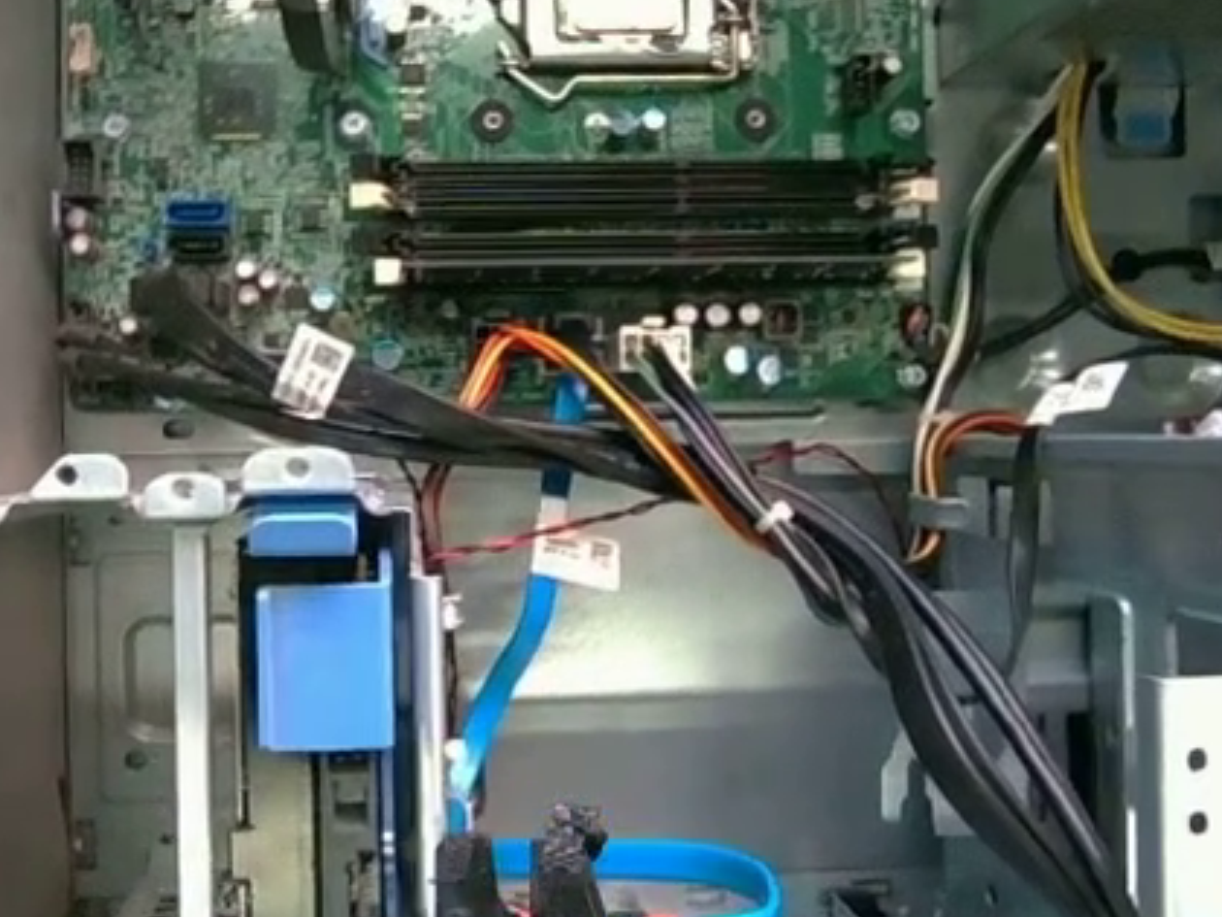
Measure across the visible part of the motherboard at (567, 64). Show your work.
Physical size ≈ 24.2 cm
Edges: (65, 64), (923, 64)
Size in the image = 923 - 65 = 858 px
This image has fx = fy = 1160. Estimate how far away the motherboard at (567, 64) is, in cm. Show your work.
Depth = focal length * physical size / size in the image = 1160 * 24.2 / 858 = 32.7 cm
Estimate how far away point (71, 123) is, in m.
0.32
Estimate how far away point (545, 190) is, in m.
0.32
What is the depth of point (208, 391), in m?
0.26
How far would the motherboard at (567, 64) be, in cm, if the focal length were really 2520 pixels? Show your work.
Depth = focal length * physical size / size in the image = 2520 * 24.2 / 858 = 71.1 cm
